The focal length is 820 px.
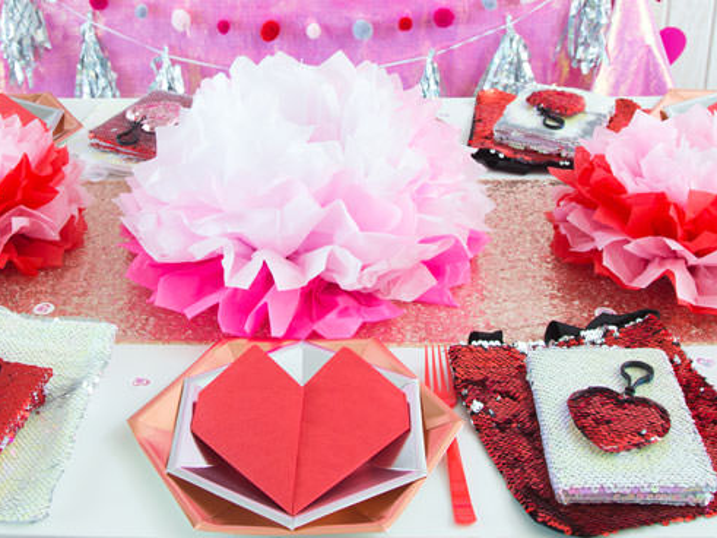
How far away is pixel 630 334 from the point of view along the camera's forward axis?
0.69 meters

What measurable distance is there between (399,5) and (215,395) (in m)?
1.27

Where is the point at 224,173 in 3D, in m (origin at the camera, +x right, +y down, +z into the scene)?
(-0.11, -0.08, 0.69)

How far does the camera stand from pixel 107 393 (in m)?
0.65

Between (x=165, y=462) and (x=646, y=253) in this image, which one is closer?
(x=165, y=462)

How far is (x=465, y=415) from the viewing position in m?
0.63

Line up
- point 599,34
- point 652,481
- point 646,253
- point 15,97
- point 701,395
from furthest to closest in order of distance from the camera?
point 599,34
point 15,97
point 646,253
point 701,395
point 652,481

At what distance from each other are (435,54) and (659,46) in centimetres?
45

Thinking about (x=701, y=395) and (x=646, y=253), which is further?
(x=646, y=253)

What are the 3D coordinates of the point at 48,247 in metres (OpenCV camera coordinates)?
(-0.31, -0.02, 0.81)

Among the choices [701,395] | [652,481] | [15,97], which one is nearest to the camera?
[652,481]

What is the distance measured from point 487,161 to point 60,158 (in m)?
0.49

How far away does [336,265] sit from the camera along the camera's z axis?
0.69 meters

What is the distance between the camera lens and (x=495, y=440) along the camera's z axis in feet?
1.97

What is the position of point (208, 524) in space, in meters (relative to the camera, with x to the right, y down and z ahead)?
(-0.09, 0.16, 0.51)

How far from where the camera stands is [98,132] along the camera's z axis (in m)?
1.01

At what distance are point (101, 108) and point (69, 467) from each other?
2.28 ft

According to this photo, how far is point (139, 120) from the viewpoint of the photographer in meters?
1.03

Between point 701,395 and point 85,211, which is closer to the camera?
point 701,395

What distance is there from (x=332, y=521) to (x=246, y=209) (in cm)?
28

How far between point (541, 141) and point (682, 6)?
1.54m

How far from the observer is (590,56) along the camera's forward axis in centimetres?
169

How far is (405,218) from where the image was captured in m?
0.71
